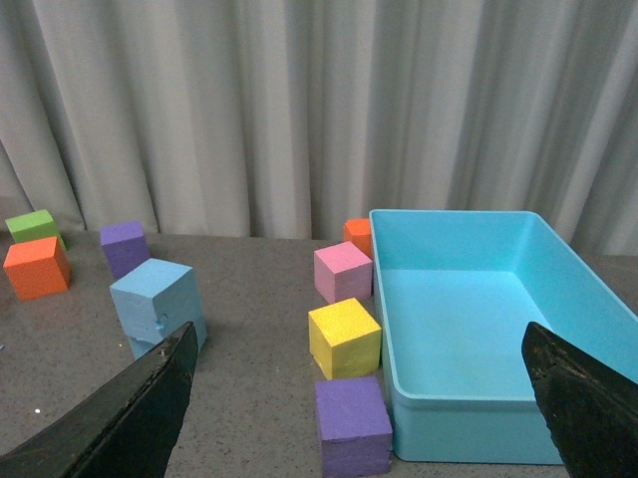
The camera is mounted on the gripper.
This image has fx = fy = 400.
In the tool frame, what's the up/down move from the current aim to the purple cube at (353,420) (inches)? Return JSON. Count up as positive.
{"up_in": -8.6}

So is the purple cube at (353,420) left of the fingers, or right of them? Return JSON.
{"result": "right"}

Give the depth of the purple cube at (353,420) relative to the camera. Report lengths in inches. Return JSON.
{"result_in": 12.7}

